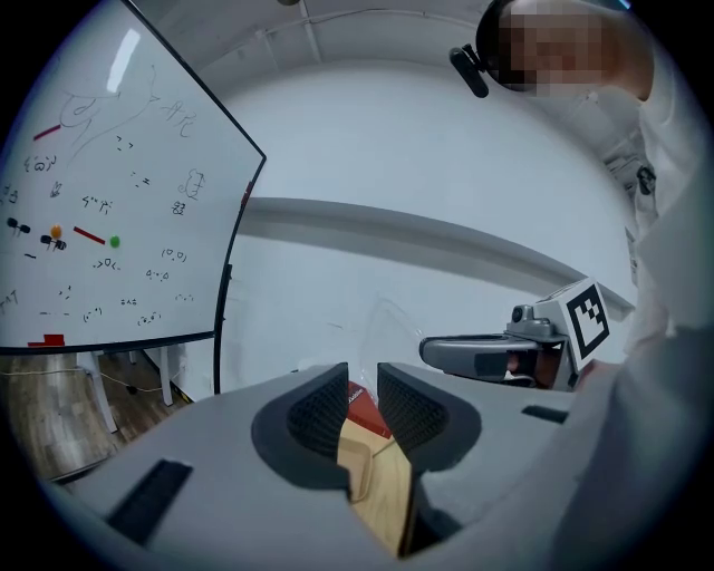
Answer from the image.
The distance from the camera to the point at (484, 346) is 0.112 m.
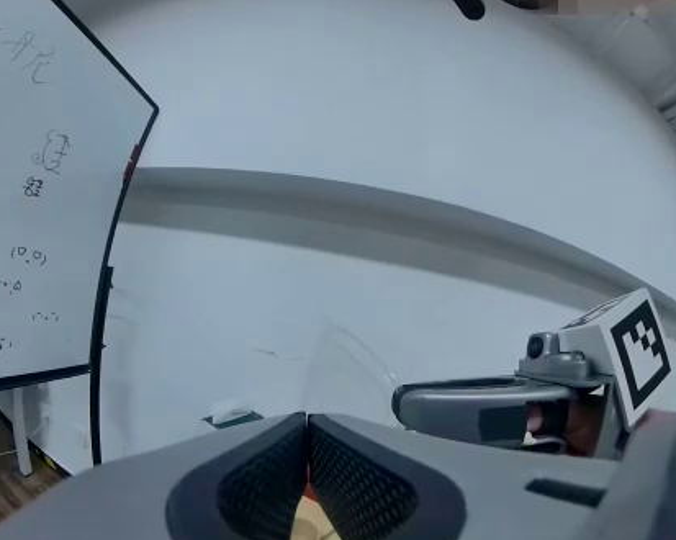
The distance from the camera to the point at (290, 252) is 0.732 m.
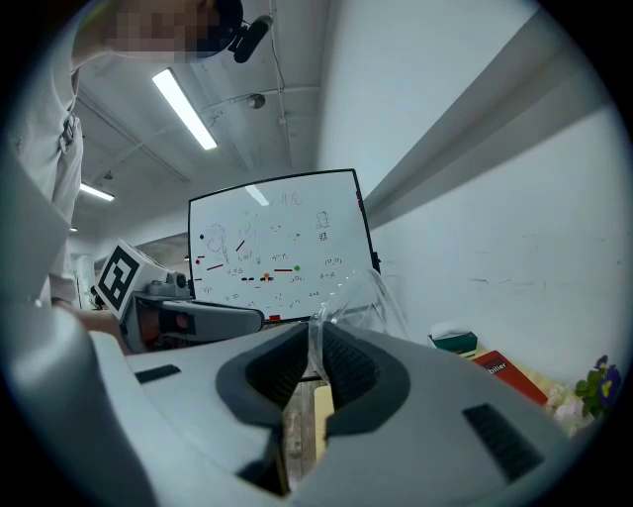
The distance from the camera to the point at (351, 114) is 0.732 m.
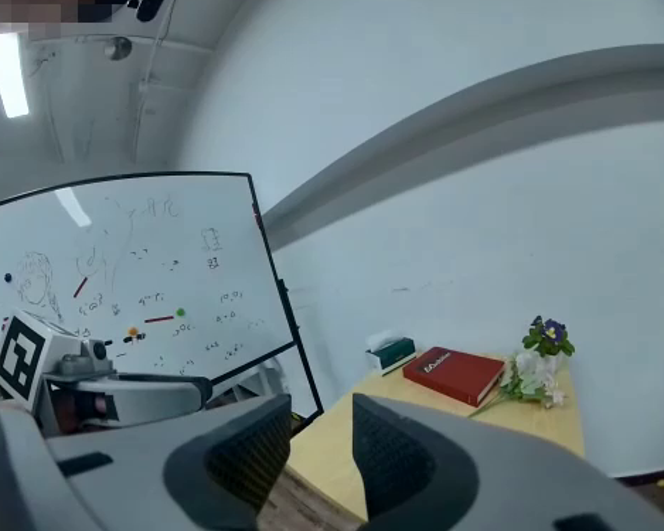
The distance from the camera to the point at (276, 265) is 1.252 m.
